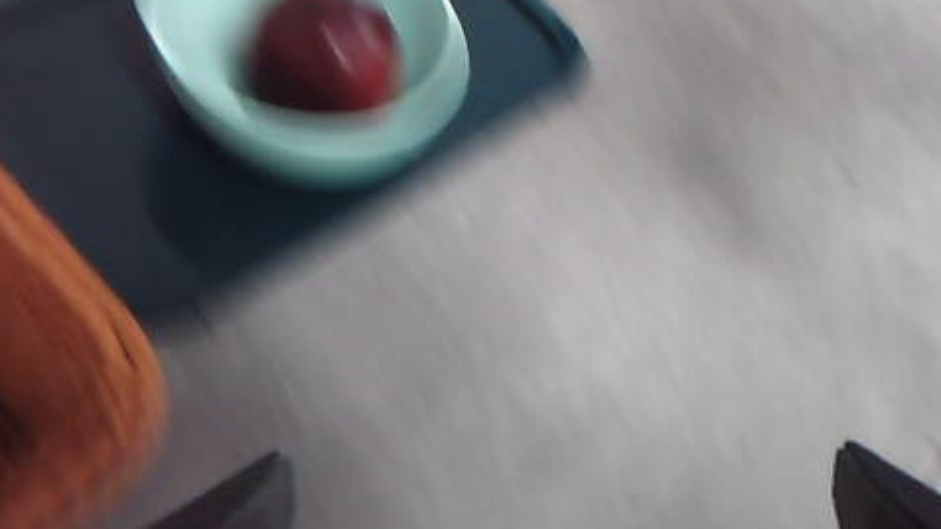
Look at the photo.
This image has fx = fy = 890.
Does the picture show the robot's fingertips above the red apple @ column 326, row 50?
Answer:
No.
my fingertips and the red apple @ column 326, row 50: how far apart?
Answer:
~266 millimetres.
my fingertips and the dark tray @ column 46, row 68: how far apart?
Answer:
~340 millimetres.
